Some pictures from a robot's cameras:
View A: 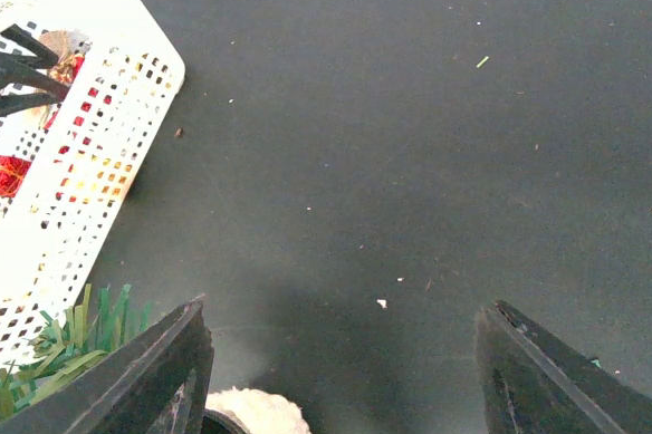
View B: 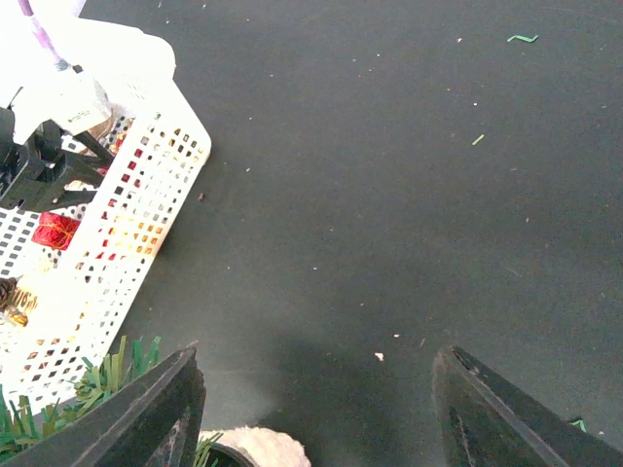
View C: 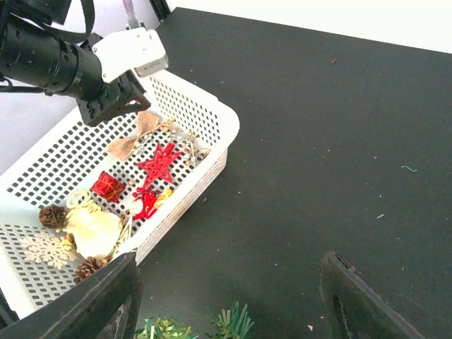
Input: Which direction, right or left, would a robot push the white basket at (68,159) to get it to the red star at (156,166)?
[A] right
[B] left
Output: A
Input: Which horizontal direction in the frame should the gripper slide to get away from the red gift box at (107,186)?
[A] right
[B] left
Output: A
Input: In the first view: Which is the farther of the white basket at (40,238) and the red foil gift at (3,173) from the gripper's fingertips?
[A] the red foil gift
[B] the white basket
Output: A
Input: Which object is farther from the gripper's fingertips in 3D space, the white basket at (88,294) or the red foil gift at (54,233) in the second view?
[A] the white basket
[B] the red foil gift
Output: B
